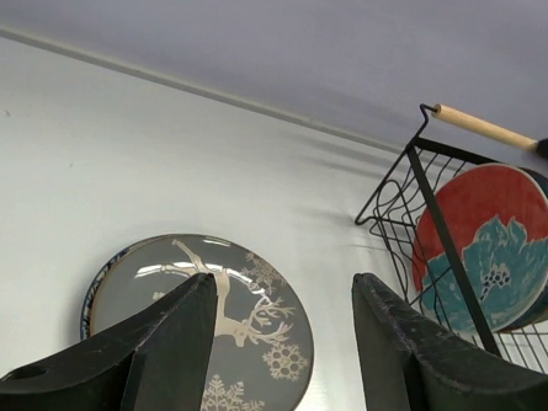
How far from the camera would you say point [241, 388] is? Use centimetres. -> Around 41.8 centimetres.
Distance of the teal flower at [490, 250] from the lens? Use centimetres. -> Around 54.8 centimetres.
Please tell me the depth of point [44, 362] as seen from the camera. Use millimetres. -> Around 82 millimetres.
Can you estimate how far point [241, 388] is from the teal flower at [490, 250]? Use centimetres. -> Around 32.9 centimetres.
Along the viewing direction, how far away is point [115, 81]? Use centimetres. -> Around 65.7 centimetres.
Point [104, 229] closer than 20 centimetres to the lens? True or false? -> False.
